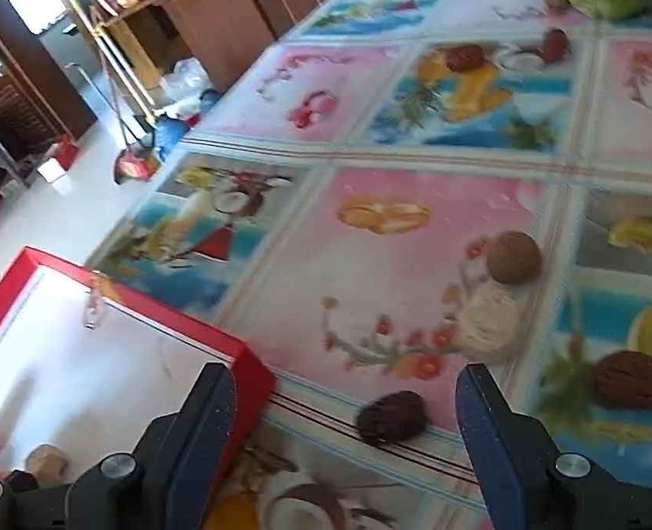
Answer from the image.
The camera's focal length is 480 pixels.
Distance between the round brown fruit at [513, 255] and the dark wrinkled date at [392, 417] please
A rough figure will do. Answer: 8cm
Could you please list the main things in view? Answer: I can see a patterned tablecloth, a white tray with a red rim, several brown dried fruits or nuts, and two dark gripper fingers.
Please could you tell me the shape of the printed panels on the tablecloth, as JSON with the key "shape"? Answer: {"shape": "rectangular"}
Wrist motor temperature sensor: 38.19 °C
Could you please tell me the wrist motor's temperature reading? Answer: The wrist motor temperature reads 38.19 °C.
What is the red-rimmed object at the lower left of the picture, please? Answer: A tray or shallow box
